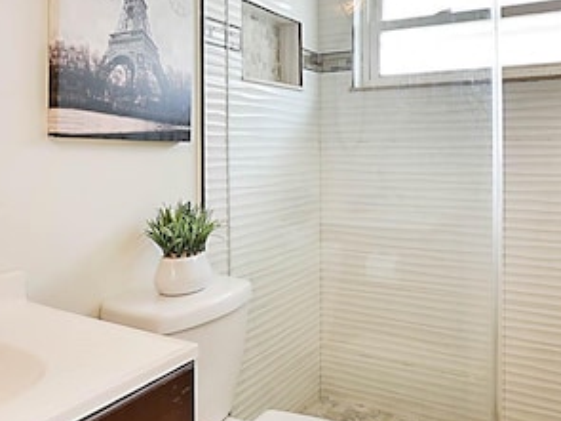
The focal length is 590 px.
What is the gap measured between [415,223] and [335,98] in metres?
0.56

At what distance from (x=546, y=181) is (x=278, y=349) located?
122 cm

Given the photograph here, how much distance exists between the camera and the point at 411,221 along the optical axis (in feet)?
7.38

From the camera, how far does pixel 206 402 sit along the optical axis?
156 cm

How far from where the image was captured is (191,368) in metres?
1.07

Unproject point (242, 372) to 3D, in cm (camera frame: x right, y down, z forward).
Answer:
(-14, 56, 215)

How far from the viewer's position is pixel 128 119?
157cm

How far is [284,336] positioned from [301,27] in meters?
1.20

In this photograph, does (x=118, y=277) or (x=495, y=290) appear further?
(x=495, y=290)

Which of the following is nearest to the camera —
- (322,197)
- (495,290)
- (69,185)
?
(69,185)

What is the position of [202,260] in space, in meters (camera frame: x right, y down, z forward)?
(-0.21, 0.13, 1.59)

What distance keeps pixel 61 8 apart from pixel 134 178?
1.69 ft

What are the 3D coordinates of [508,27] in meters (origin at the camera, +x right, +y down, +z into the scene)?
(0.91, -0.75, 2.46)

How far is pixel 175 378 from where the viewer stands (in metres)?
1.03

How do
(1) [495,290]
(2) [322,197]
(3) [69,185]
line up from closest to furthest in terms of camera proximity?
(3) [69,185] < (1) [495,290] < (2) [322,197]

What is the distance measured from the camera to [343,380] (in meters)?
2.44

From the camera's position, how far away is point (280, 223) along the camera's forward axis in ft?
7.70

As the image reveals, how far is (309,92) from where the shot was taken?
2.35 metres

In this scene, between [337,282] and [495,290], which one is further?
[337,282]

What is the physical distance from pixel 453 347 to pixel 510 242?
23.3 inches

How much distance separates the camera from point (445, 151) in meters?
2.12

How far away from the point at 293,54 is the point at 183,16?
2.08 feet

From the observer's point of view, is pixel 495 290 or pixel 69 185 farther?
pixel 495 290
